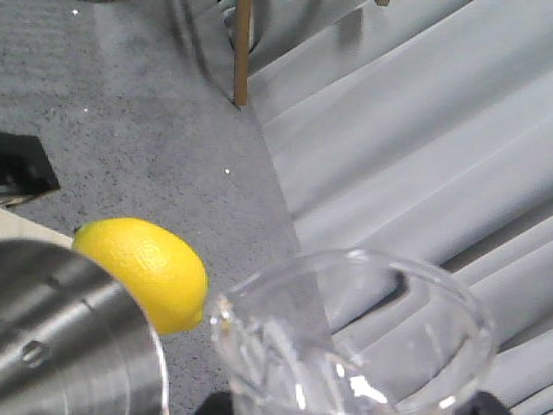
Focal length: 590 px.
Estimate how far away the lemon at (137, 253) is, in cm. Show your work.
Physical size ≈ 8.2 cm
Edges: (103, 219), (201, 316)
Apparent size = √((201 - 103)² + (316 - 219)²) = 138 px
Depth = focal length · physical size / apparent size = 590 · 8.2 / 138 = 35.1 cm
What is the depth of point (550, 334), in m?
0.612
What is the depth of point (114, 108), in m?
0.560
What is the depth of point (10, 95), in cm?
43.6
